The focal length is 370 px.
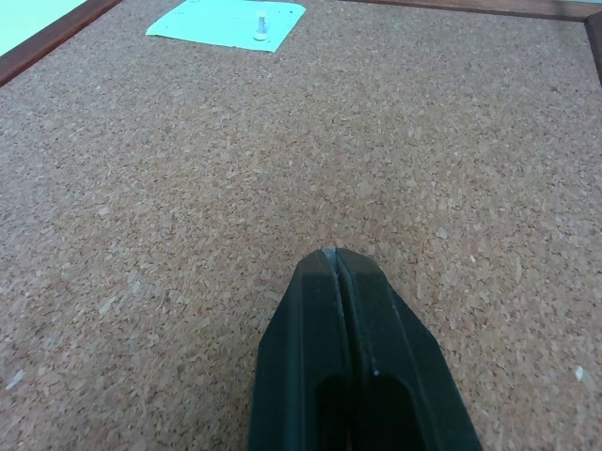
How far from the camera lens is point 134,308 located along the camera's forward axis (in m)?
0.100

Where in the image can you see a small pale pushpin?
(261,25)

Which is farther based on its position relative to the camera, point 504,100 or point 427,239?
point 504,100

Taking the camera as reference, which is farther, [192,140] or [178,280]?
[192,140]

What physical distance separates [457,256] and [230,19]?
0.179 metres

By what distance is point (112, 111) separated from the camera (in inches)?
6.15

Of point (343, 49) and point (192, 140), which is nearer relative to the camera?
point (192, 140)

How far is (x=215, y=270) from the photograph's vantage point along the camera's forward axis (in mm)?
107

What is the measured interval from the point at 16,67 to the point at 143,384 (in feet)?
0.595

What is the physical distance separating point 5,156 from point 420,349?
163 millimetres

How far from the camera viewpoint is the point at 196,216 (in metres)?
0.119

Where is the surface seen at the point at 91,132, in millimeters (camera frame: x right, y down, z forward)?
(-85, -39, 148)

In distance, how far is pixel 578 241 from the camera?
10.9 cm

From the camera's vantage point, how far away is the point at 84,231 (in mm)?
117

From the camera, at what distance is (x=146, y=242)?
0.114 meters

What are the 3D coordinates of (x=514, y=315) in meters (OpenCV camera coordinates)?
(0.055, 0.023, 0.096)

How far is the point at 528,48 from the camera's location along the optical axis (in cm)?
17.4
